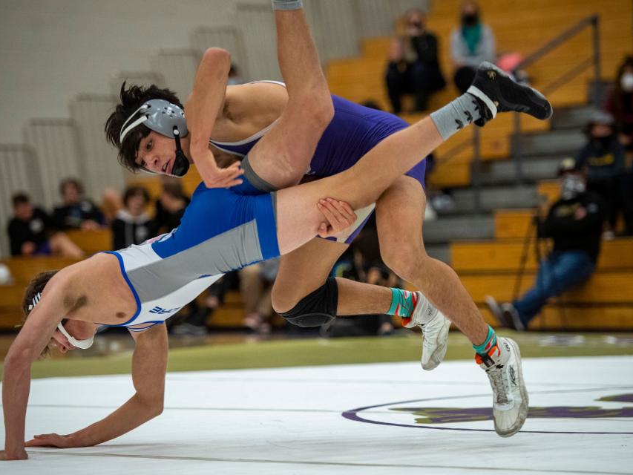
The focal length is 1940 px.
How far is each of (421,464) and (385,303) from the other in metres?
2.50

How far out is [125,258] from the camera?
5.68 metres

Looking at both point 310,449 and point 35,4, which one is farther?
point 35,4

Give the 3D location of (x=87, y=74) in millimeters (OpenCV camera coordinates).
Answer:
(-2850, -2025, 24126)

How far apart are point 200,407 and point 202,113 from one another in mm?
1840

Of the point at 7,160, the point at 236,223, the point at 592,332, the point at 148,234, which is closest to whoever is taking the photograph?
the point at 236,223

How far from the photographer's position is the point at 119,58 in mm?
24425

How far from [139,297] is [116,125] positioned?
0.85m

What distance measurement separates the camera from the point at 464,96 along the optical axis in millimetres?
5909

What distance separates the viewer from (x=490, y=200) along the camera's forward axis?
17.9 meters

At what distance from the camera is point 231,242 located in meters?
5.70

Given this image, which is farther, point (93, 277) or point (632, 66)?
point (632, 66)

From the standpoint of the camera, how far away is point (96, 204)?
22019 millimetres

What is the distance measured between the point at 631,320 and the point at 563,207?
103 centimetres

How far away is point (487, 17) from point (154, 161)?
51.3 feet

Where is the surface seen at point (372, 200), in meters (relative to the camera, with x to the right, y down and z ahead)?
(0.17, -0.11, 6.06)

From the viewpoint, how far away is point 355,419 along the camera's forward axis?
6489mm

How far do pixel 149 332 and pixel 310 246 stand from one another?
828mm

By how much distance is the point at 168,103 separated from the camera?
624 cm

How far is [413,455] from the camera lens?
16.4ft

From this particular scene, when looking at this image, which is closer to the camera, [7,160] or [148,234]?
[148,234]

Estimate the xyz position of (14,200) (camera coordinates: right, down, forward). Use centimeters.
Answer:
(-315, -38, 2027)

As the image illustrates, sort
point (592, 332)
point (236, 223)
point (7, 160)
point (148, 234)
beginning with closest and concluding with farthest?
point (236, 223) → point (592, 332) → point (148, 234) → point (7, 160)
